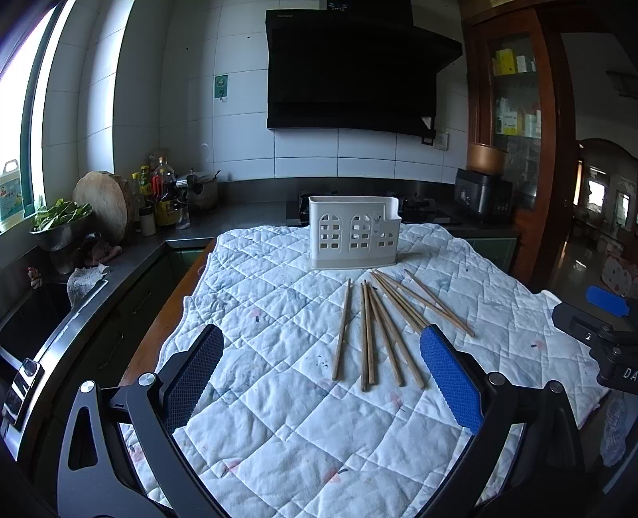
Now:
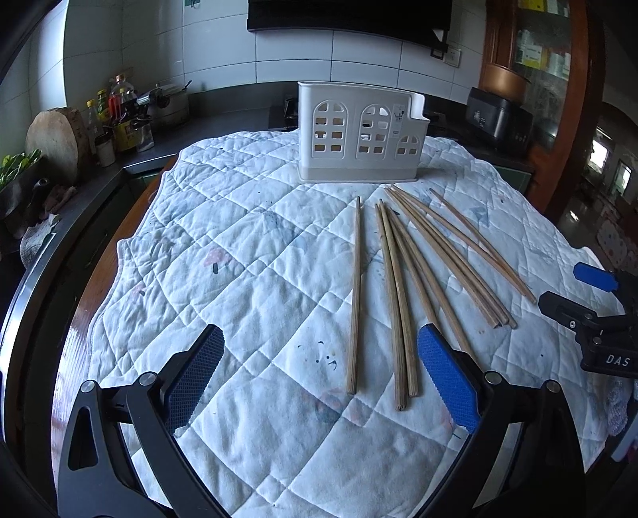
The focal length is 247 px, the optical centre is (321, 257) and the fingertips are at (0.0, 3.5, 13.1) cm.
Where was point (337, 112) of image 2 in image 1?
[335, 220]
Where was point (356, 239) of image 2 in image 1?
[345, 305]
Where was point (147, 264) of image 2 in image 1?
[207, 314]
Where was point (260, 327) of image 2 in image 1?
[285, 349]
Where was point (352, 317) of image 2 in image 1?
[338, 344]
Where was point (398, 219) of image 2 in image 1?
[375, 292]
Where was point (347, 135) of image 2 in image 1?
[342, 236]
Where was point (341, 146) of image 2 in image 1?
[338, 244]
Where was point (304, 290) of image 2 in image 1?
[311, 332]
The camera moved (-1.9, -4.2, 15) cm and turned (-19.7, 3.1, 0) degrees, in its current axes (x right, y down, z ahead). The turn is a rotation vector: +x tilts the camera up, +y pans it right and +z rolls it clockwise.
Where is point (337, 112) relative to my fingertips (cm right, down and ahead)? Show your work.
Match in image 1: (335, 220)
Lens distortion: too large to triangulate
Depth ≈ 27.3 cm
Right of the camera ≈ 2.0 cm
Down from the camera ≈ -18.5 cm
Offset = (right, down, depth) - fingertips = (2.0, -18.5, 27.3) - (0.0, 3.5, 13.1) = (2.0, -22.0, 14.2) cm
Would closing now pinch that exact spot? no
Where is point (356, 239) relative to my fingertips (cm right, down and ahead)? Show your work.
Match in image 1: (345, 305)
Lens distortion: small
With the camera's turn undone = (345, 305) rotated by (19.7, -3.1, 0) degrees = (331, 219)
Shift in x = 331 - 356 = -25 px
Pixels from centre = 331 - 321 = 10 px
Depth = (focal length × move right - pixels from centre × move ahead) / shift = (247 × (-1.9) - 10 × 15) / (-25) = (-469.3 - 150) / (-25) = -619.3 / (-25) = 24.8 cm
Right of the camera = (x - centre x) × depth / focal length = (356 - 321) × 24.8 / 247 = 3.5 cm
Down from the camera = (y - centre y) × depth / focal length = (239 - 257) × 24.8 / 247 = -1.8 cm
Offset = (right, down, depth) - fingertips = (3.5, -1.8, 24.8) - (0.0, 3.5, 13.1) = (3.5, -5.3, 11.7) cm
Would closing now pinch that exact spot? no
